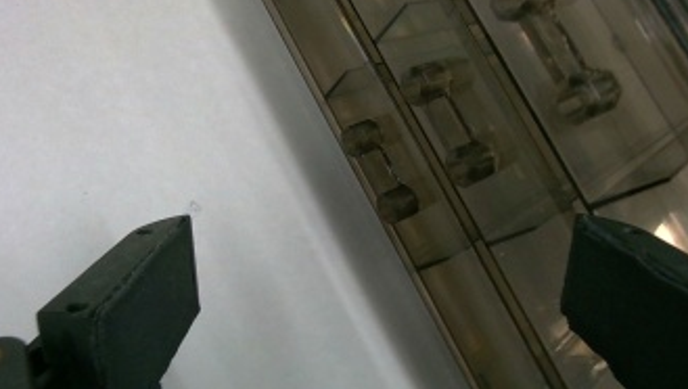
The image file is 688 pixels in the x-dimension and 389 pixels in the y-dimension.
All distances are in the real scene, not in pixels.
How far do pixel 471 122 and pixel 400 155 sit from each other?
29 millimetres

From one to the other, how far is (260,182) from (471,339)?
3.43 inches

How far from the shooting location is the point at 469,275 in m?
0.142

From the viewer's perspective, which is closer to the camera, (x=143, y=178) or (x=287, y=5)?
(x=143, y=178)

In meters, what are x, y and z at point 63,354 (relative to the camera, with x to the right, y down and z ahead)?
(-0.038, 0.022, 0.060)

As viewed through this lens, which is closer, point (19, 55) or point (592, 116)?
point (592, 116)

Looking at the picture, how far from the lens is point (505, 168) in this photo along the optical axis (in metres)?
0.121

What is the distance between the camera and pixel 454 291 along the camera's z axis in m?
0.149

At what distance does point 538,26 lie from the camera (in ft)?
0.313

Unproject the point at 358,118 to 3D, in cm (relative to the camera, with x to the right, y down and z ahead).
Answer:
(0.5, -2.6, 15.7)

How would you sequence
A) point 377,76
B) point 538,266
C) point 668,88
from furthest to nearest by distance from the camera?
point 377,76
point 538,266
point 668,88

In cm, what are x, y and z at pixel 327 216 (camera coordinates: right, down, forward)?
(-0.6, 0.8, 15.6)

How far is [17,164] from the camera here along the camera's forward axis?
119 millimetres

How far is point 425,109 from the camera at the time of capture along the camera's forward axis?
126 mm

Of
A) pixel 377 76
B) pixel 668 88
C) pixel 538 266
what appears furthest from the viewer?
pixel 377 76

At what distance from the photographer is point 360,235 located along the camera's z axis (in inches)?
6.29

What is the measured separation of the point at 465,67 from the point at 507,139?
0.022m

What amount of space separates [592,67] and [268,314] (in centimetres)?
10.5

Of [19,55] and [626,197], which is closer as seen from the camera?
[626,197]

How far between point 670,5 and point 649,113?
0.78 inches

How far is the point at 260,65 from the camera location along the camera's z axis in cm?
16.5

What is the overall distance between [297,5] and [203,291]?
0.336 ft

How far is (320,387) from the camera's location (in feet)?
0.442
